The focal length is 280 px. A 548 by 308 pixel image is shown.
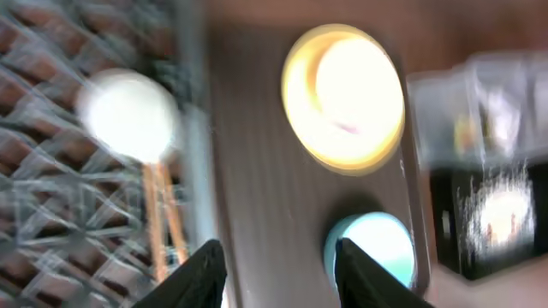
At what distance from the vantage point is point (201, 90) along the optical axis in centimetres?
32.2

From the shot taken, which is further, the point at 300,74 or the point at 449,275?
the point at 449,275

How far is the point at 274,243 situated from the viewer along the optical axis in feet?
1.135

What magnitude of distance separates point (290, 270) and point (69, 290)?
0.773 ft

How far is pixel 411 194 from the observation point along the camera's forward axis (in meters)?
0.421

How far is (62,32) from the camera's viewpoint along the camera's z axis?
0.276m

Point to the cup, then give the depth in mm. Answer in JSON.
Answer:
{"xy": [128, 115], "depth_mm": 205}

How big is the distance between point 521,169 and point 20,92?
74.4 centimetres

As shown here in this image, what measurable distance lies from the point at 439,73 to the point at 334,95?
23.2 centimetres

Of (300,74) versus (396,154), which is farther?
(396,154)

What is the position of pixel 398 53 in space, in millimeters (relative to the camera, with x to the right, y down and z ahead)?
(191, -157, 430)

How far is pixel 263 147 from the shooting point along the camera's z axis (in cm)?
34.7

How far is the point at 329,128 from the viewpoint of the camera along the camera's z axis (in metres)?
0.368

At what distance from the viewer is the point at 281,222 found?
1.150ft

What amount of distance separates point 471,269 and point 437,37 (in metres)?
0.377

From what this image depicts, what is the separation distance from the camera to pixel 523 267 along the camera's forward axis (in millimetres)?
501

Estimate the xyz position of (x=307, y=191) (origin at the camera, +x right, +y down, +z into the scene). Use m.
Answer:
(0.042, 0.048, 0.365)

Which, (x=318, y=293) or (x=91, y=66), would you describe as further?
(x=318, y=293)
